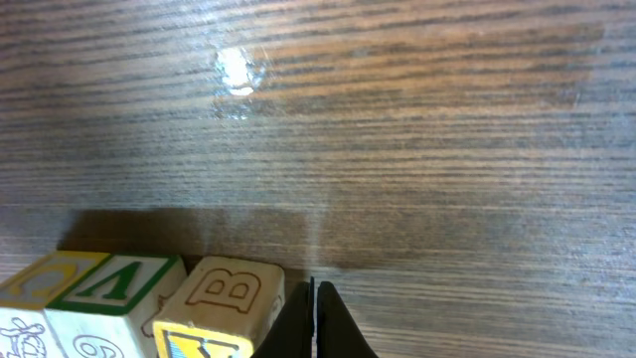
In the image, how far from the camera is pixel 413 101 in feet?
0.27

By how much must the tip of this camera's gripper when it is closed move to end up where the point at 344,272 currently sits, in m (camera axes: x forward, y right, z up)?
(0.011, 0.010, 0.004)

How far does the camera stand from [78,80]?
9.7 cm

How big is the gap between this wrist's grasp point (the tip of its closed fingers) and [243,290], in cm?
2.2

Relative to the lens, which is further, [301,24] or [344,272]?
[344,272]

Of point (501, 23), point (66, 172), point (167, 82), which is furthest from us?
point (66, 172)

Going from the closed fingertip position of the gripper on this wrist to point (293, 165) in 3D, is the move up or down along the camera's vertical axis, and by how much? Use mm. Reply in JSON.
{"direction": "up", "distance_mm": 38}

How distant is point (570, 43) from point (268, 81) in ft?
0.23

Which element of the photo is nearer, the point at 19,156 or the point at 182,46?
the point at 182,46

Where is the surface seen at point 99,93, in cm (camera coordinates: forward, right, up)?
(9.7, -6.6, 2.6)

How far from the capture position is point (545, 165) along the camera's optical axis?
0.08 metres

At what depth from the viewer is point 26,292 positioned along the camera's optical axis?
105mm

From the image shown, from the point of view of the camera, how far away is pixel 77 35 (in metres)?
0.09

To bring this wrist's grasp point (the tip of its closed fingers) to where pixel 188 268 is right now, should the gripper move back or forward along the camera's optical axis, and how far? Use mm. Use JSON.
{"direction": "forward", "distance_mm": 24}

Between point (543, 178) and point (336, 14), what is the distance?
67 millimetres

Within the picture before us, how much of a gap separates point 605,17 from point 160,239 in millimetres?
138

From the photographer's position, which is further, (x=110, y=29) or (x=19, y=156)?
(x=19, y=156)

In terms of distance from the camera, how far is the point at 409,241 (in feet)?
0.32

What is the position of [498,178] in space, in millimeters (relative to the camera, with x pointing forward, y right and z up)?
(85, 48, 0)

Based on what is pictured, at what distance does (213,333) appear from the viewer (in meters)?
0.09

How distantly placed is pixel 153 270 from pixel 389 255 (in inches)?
3.10

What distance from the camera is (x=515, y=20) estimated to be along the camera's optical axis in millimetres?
71

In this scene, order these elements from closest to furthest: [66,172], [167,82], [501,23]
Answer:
[501,23], [167,82], [66,172]

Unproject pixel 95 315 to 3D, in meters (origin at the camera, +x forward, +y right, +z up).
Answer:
(0.093, -0.064, -0.040)

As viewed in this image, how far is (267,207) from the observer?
102 mm

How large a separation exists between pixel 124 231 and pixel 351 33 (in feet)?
0.34

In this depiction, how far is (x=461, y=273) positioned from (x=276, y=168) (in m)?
0.07
